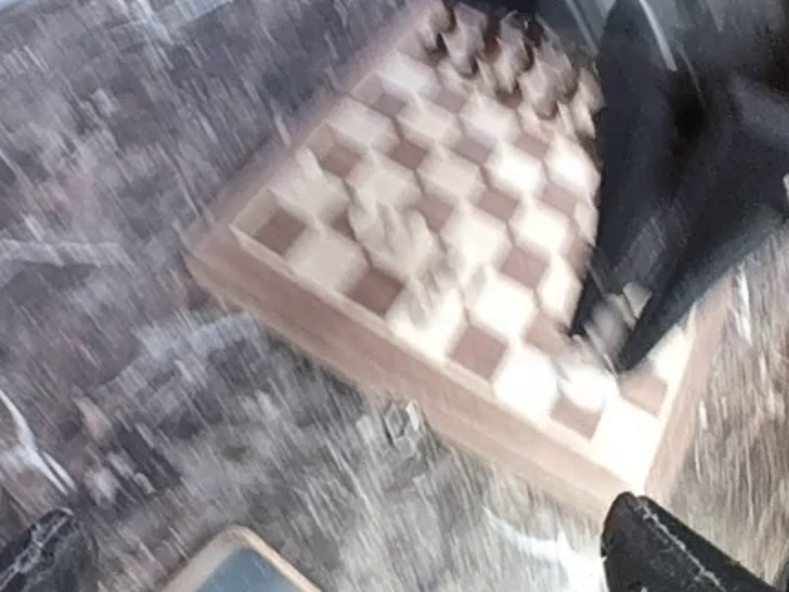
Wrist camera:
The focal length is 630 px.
Operator: does the tool need to go right to center on the board at column 371, row 223
Return a boolean.
Robot: True
Operator: Forward gap along the approach axis between gripper tips and the board at column 371, row 223, in cm? Use a full sentence.
Robot: Counting only the direction the gripper points, the board at column 371, row 223 is ahead of the jaw tips by 24.7 cm.
